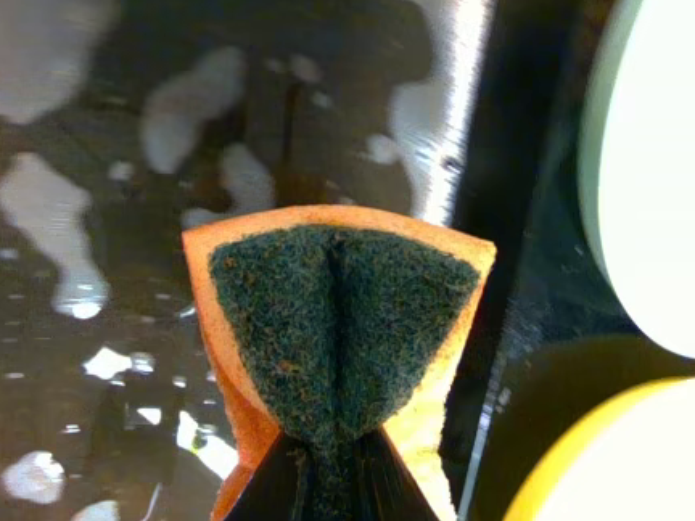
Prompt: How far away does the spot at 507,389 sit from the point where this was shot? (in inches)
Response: 7.9 inches.

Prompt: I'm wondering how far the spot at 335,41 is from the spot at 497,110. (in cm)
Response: ~5.3 centimeters

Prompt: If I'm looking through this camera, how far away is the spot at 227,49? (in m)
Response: The spot at 227,49 sits about 0.144 meters away.

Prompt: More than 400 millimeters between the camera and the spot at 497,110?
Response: no

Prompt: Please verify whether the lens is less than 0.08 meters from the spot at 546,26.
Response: no

